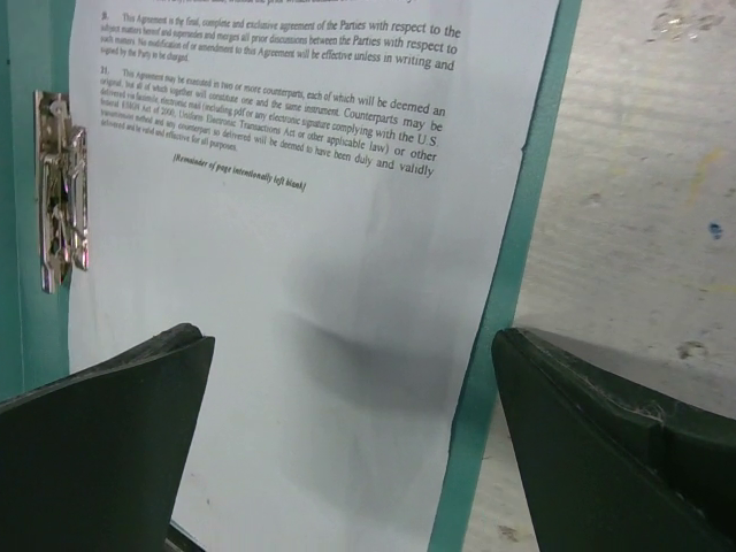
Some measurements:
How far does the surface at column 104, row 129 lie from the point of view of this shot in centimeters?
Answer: roughly 22.5 centimetres
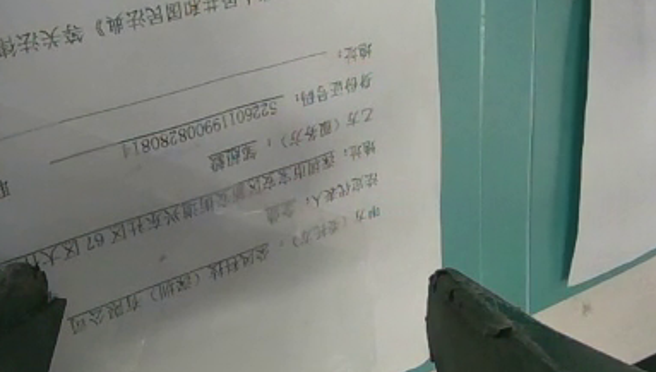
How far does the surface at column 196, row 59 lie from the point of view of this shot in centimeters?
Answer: roughly 15.4 centimetres
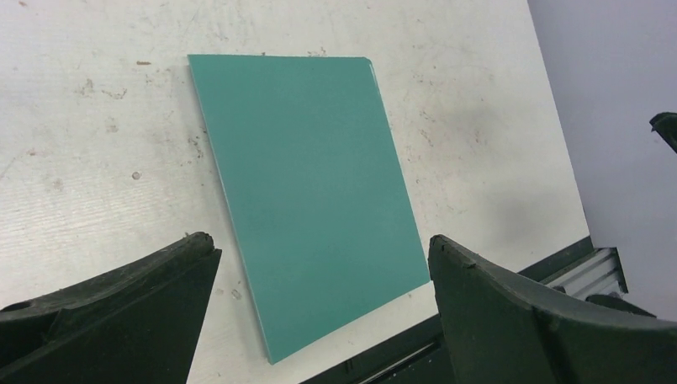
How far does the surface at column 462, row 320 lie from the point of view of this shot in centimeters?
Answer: roughly 10.9 centimetres
